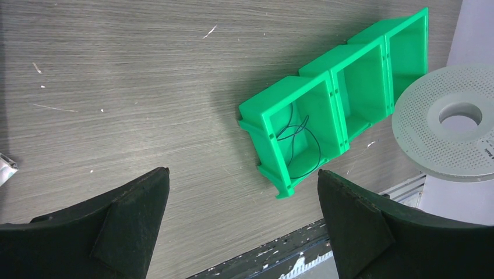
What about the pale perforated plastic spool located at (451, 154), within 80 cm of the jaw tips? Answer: Yes
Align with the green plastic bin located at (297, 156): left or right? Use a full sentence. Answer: The green plastic bin located at (297, 156) is positioned to the gripper's right.
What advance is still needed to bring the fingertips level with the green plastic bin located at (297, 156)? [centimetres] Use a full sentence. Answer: In the gripper's forward direction, the gap from the tips to the green plastic bin located at (297, 156) measures 19 cm.
